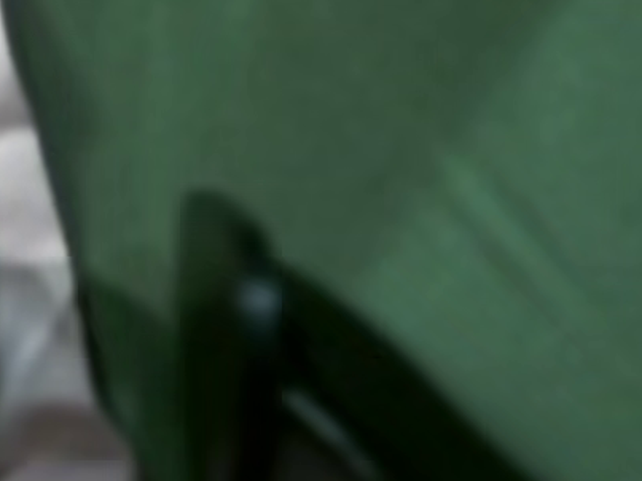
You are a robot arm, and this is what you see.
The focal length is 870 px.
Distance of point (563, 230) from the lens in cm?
12.0
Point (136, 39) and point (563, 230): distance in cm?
6.1
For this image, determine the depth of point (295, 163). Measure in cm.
12.0
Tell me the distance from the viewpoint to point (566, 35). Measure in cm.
12.6
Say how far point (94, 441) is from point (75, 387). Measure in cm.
0.7
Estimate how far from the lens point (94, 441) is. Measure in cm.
10.0
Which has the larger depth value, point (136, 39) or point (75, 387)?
point (136, 39)
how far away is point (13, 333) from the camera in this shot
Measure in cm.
10.2
